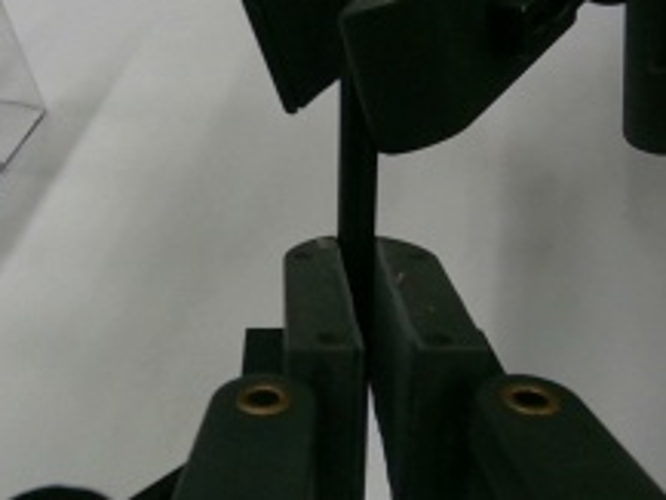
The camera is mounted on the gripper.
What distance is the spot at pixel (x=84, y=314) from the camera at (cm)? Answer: approximately 23.0 centimeters
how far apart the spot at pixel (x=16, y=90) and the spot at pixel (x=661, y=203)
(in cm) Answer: approximately 26.3 centimeters
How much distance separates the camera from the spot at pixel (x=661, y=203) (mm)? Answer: approximately 259 millimeters
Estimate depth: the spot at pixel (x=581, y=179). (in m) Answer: approximately 0.267 meters
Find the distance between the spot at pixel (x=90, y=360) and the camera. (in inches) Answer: approximately 8.6 inches
